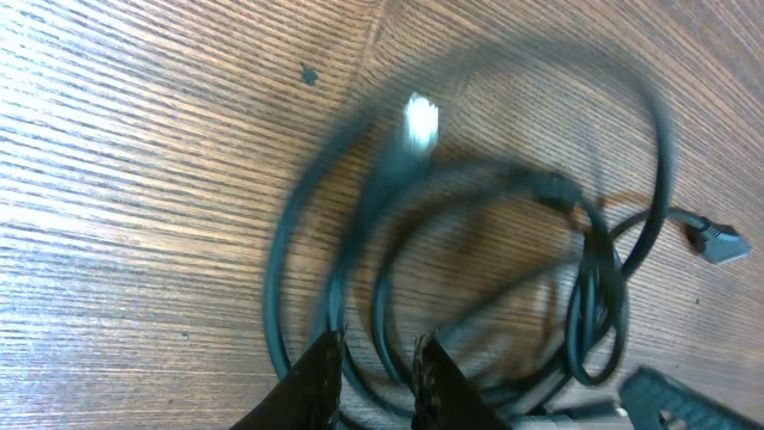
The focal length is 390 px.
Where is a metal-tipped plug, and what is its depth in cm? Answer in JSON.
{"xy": [420, 114], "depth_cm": 13.2}
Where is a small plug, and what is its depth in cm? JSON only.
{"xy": [718, 243], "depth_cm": 22.7}
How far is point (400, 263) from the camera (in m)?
0.146
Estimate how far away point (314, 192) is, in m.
0.125
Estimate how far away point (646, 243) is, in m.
0.206
